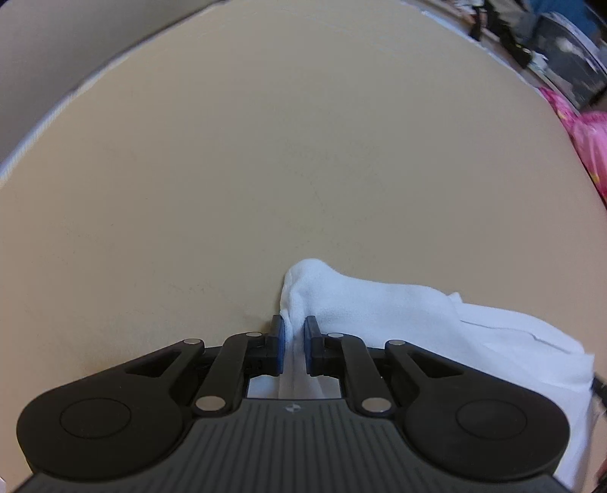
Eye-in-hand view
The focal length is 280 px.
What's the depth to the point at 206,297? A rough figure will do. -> 180 mm
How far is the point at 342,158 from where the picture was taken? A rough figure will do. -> 257 mm
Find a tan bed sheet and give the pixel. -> 265,170
